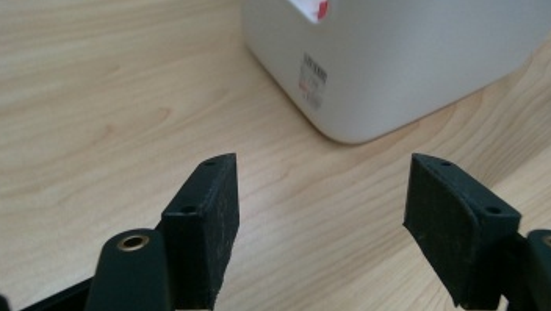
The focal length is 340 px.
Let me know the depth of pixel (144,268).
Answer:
62 millimeters
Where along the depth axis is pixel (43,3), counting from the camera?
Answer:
325 millimeters
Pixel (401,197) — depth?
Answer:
238 millimeters
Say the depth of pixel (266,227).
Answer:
215 millimeters
